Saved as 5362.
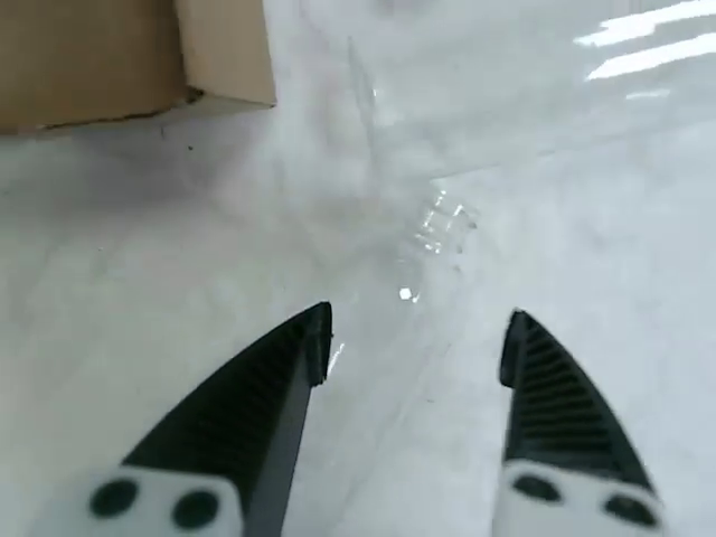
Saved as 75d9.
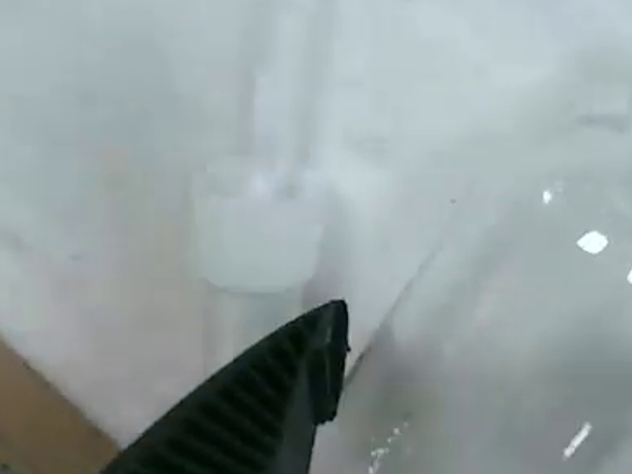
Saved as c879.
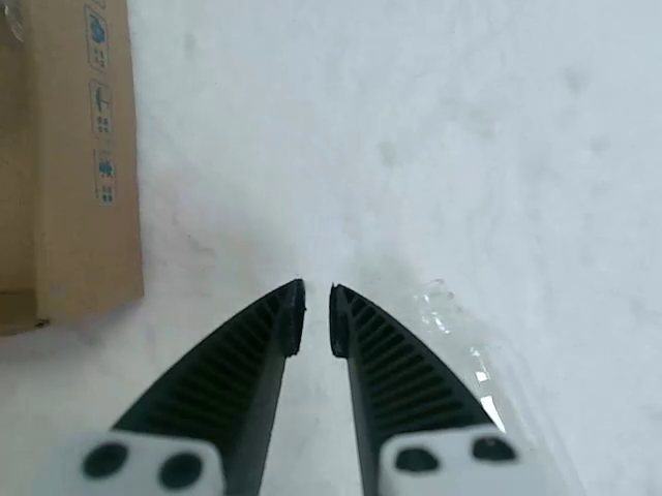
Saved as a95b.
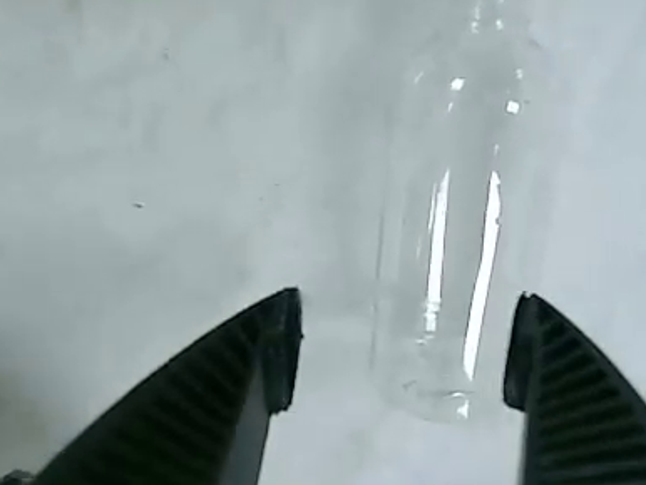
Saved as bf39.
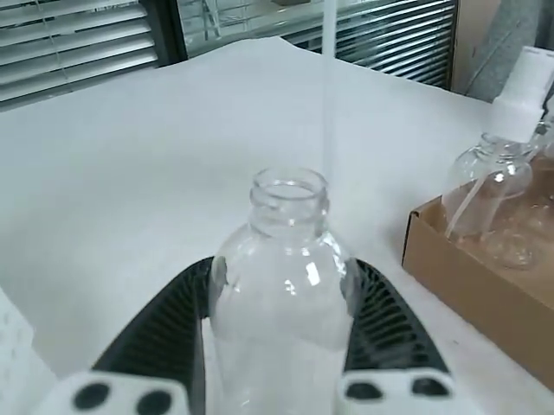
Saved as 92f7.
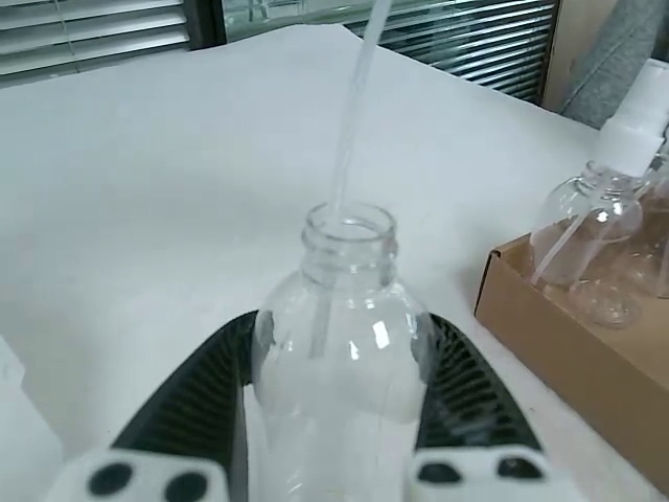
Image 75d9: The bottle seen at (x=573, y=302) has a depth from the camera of 15.1 cm.
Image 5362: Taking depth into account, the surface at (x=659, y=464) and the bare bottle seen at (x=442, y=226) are 10.6 cm apart.
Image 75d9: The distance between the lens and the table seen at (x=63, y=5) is 19.1 cm.
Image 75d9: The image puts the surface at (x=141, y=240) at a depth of 19.3 cm.
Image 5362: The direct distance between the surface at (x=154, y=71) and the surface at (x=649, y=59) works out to 15.0 cm.
